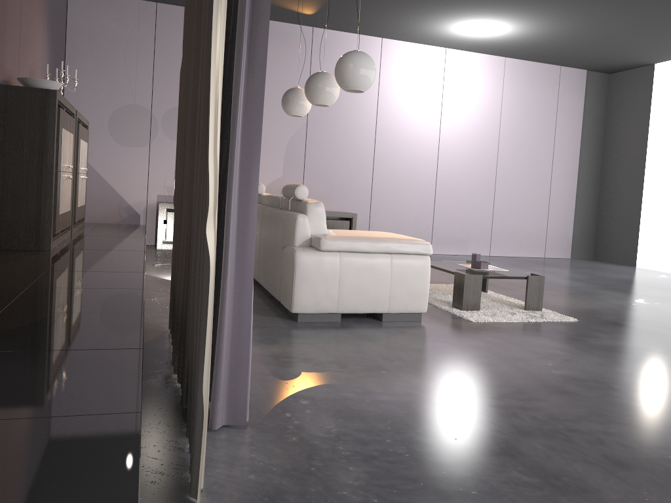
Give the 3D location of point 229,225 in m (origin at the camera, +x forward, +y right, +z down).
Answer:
(1.86, -0.34, 0.01)

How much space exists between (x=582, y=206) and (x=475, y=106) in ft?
8.26

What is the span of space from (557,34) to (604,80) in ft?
8.03

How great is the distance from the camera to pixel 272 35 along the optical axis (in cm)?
759

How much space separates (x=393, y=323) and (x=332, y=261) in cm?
59

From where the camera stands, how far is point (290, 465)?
1.73 meters

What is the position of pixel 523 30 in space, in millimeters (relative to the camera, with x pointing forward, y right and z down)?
(7292, 2367, -2418)

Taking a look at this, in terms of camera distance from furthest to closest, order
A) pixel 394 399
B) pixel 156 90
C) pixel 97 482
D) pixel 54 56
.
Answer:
pixel 156 90
pixel 54 56
pixel 394 399
pixel 97 482

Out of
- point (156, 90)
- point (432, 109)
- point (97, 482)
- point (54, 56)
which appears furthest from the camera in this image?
point (432, 109)

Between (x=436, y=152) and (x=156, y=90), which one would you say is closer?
(x=156, y=90)

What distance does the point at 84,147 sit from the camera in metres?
5.54

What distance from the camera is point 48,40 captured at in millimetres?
5738

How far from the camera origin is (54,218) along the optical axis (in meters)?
3.99

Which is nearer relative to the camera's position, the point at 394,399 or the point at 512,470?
the point at 512,470

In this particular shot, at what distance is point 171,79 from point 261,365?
215 inches

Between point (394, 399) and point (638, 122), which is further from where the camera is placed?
point (638, 122)

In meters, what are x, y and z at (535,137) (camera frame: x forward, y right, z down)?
(8.95, 3.08, -1.32)

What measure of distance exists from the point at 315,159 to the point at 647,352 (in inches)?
205

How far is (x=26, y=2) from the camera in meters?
4.70

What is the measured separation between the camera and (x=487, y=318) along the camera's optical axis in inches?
160

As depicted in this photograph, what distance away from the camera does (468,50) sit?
8450 millimetres

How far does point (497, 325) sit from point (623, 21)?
4670 millimetres

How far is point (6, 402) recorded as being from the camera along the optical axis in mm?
1305
